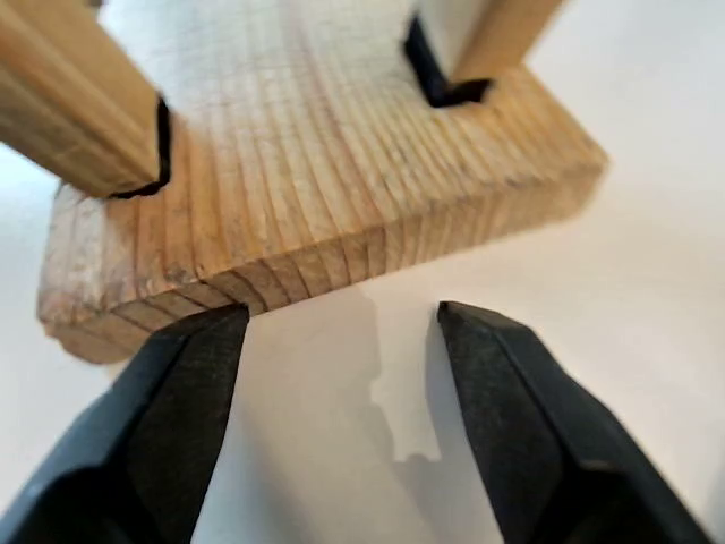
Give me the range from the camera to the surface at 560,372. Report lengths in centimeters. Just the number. 6.2
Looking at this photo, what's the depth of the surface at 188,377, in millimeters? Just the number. 68
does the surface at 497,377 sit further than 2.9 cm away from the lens yes
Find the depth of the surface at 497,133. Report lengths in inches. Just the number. 4.1
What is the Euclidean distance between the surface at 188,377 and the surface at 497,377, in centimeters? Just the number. 6.1
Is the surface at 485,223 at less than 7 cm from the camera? no
